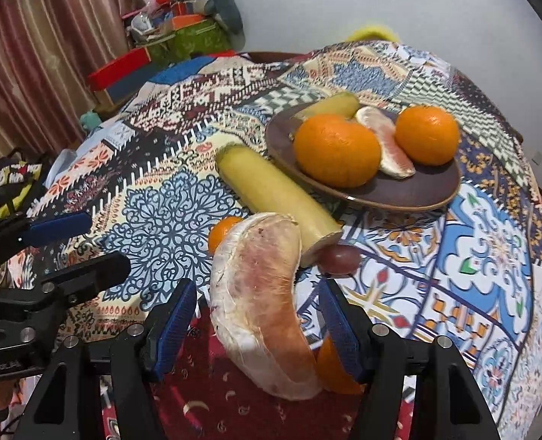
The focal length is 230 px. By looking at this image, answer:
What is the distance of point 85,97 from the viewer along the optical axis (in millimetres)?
1099

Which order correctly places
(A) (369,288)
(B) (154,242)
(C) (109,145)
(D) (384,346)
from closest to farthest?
(D) (384,346), (A) (369,288), (B) (154,242), (C) (109,145)

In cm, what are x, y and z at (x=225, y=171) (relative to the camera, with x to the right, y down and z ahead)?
(-3.5, -3.7, 17.4)

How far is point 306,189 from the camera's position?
0.19 meters

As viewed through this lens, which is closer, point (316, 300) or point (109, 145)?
point (316, 300)

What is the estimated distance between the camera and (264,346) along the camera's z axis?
0.322 feet

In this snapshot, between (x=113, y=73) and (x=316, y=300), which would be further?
(x=113, y=73)

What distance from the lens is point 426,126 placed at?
16.1 centimetres

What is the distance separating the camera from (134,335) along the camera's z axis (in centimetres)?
6.5

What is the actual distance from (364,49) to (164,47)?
135.8 cm

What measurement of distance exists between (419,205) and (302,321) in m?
0.11

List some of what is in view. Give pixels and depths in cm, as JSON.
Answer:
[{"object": "pomelo slice", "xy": [388, 142], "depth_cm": 19.0}, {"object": "large pink pomelo wedge", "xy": [263, 301], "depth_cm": 10.9}, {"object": "dark grape", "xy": [341, 258], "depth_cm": 13.8}, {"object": "long yellow stalk", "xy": [274, 191], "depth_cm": 15.1}, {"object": "brown plate", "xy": [407, 193], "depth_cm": 16.0}]

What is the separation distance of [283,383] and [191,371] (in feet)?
0.17

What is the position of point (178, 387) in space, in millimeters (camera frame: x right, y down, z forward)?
(-50, 92, 97)

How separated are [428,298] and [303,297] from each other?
0.08 metres

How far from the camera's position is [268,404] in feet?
0.31

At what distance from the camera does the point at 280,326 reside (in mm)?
108

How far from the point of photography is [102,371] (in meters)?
0.05
